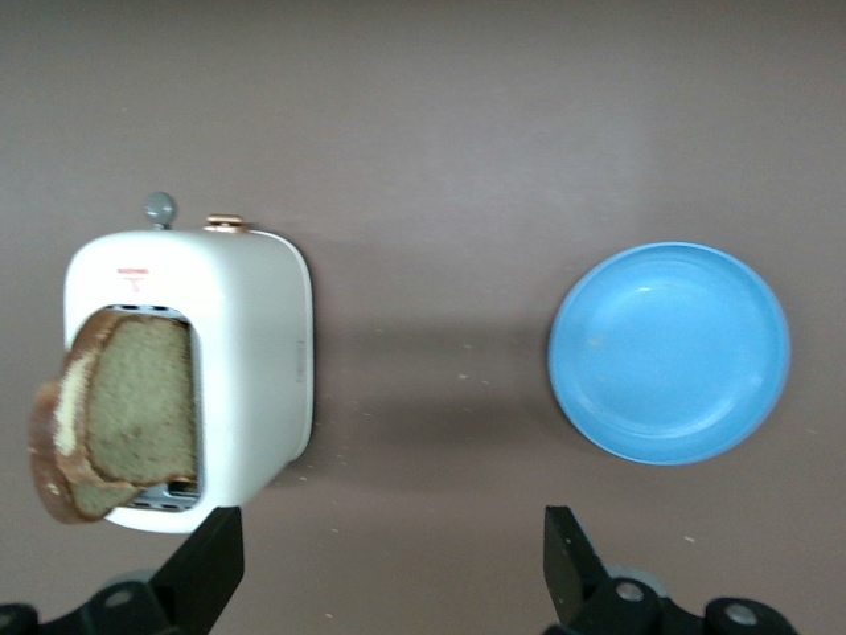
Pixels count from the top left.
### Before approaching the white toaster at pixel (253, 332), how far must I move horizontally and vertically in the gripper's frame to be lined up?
Left 11.7 cm and up 3.7 cm.

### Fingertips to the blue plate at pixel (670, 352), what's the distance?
37.6 cm.

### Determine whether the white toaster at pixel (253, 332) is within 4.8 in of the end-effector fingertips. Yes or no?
No.

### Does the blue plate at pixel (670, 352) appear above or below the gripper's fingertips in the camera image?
Above.

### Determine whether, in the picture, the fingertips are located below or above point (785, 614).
Above.

